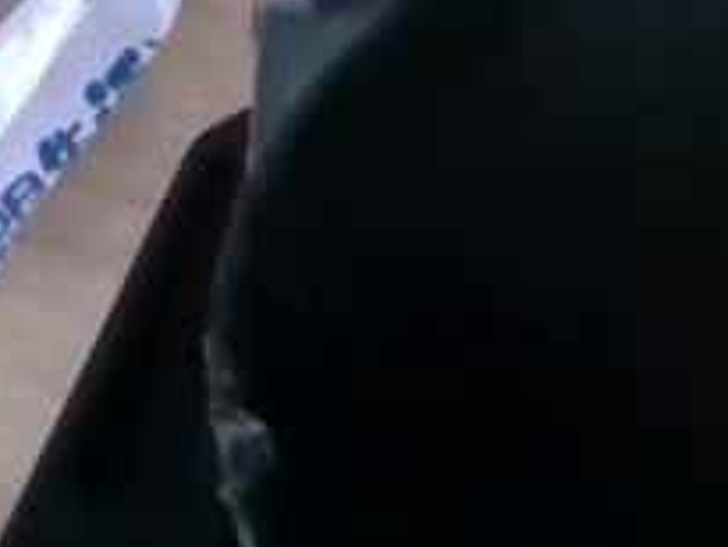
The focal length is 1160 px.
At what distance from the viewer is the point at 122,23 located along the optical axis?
42.6 cm

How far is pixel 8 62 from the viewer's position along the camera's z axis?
389 mm

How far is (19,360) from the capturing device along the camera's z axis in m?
0.43

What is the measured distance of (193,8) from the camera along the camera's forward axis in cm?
45.4

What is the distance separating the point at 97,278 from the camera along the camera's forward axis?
429 mm

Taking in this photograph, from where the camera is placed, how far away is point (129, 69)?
44.0cm

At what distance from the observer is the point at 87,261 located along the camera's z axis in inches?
17.03

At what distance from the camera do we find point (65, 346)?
0.43 m

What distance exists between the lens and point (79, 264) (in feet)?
1.42
